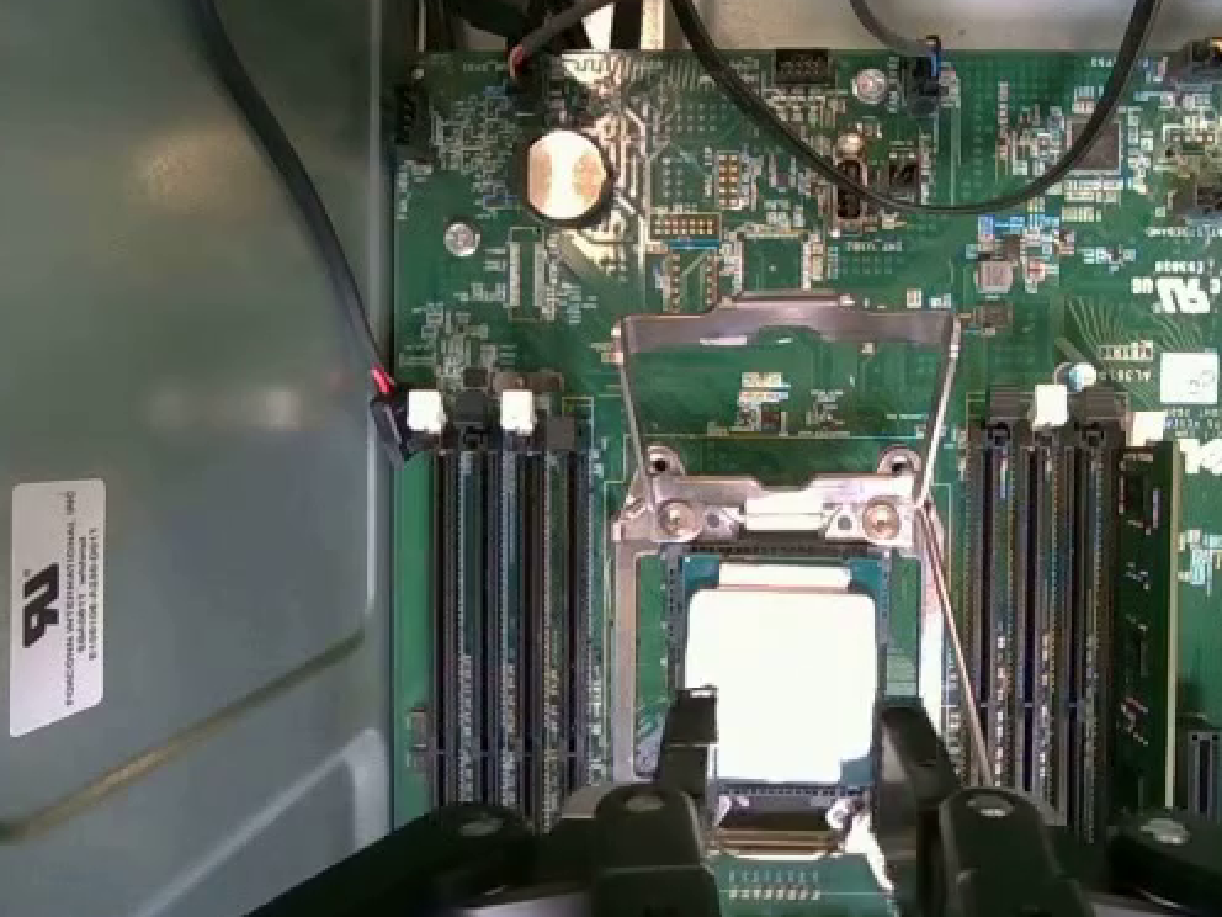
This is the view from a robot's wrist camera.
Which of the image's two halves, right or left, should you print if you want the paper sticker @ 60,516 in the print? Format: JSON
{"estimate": "left"}
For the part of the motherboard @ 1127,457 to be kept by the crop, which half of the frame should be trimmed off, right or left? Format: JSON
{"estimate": "left"}
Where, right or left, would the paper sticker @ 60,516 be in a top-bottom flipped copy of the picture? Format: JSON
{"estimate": "left"}
